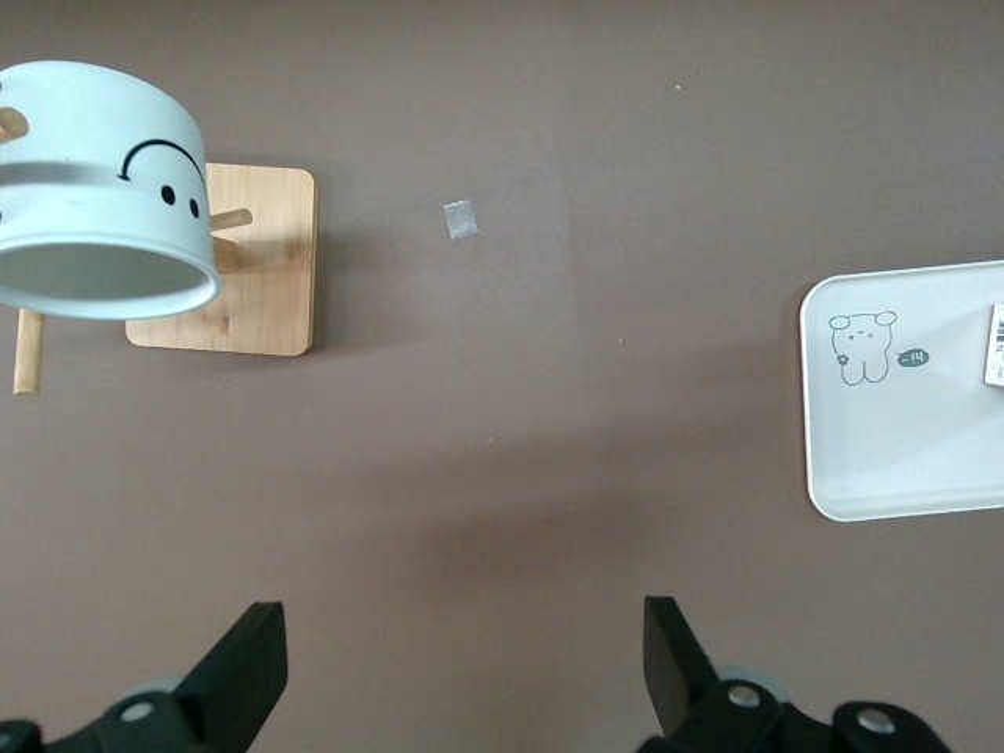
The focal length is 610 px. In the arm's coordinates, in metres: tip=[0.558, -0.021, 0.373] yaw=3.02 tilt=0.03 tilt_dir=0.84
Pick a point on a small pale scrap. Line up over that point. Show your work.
Small pale scrap: at (461, 223)
Going straight down, the gripper lands at: (503, 404)
Offset right in the picture: about -0.033 m
Offset up in the picture: about 0.159 m
Picture right, in the arm's axes = (cos(yaw), sin(yaw)) = (cos(3.02), sin(3.02)) = (-0.993, 0.121)
Picture up, in the arm's axes = (-sin(yaw), cos(yaw)) = (-0.121, -0.993)
Move = offset right * picture right + offset up * picture up = -0.033 * (-0.993, 0.121) + 0.159 * (-0.121, -0.993) = (0.014, -0.162) m
New position = tip + move = (0.558, -0.021) + (0.014, -0.162) = (0.572, -0.183) m
Distance to move = sqrt(0.014^2 + (-0.162)^2) = 0.163 m
Lined up already (within 0.02 m)? 0.163 >= 0.02, so no
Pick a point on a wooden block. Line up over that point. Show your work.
Wooden block: at (262, 309)
Going straight down, the gripper lands at: (503, 404)
Offset right in the picture: about -0.205 m
Offset up in the picture: about 0.090 m
Picture right, in the arm's axes = (cos(yaw), sin(yaw)) = (cos(3.02), sin(3.02)) = (-0.993, 0.121)
Picture up, in the arm's axes = (-sin(yaw), cos(yaw)) = (-0.121, -0.993)
Move = offset right * picture right + offset up * picture up = -0.205 * (-0.993, 0.121) + 0.090 * (-0.121, -0.993) = (0.193, -0.114) m
New position = tip + move = (0.558, -0.021) + (0.193, -0.114) = (0.751, -0.135) m
Distance to move = sqrt(0.193^2 + (-0.114)^2) = 0.224 m
Lined up already (within 0.02 m)? 0.224 >= 0.02, so no
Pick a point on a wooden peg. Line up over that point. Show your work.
Wooden peg: at (29, 320)
Going straight down, the gripper lands at: (503, 404)
Offset right in the picture: about -0.229 m
Offset up in the picture: about 0.084 m
Picture right, in the arm's axes = (cos(yaw), sin(yaw)) = (cos(3.02), sin(3.02)) = (-0.993, 0.121)
Picture up, in the arm's axes = (-sin(yaw), cos(yaw)) = (-0.121, -0.993)
Move = offset right * picture right + offset up * picture up = -0.229 * (-0.993, 0.121) + 0.084 * (-0.121, -0.993) = (0.217, -0.111) m
New position = tip + move = (0.558, -0.021) + (0.217, -0.111) = (0.775, -0.132) m
Distance to move = sqrt(0.217^2 + (-0.111)^2) = 0.244 m
Lined up already (within 0.02 m)? 0.244 >= 0.02, so no
